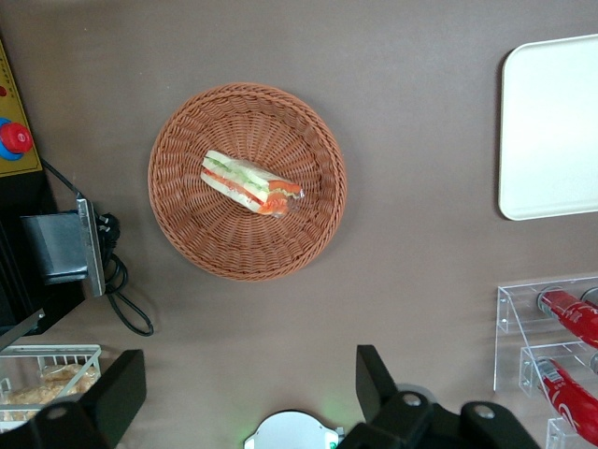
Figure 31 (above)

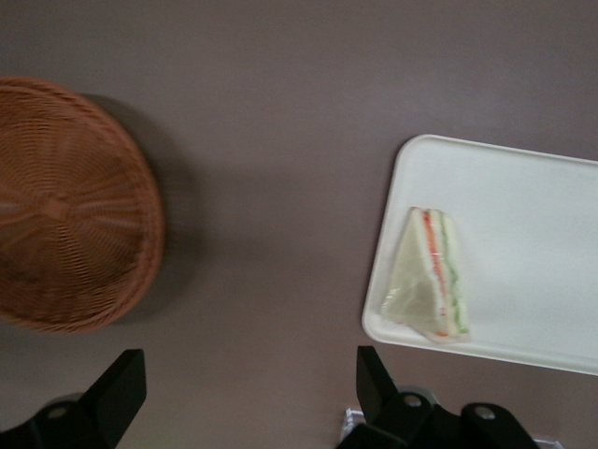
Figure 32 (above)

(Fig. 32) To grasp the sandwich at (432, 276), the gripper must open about 88 millimeters.
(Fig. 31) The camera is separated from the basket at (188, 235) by 573 millimeters.
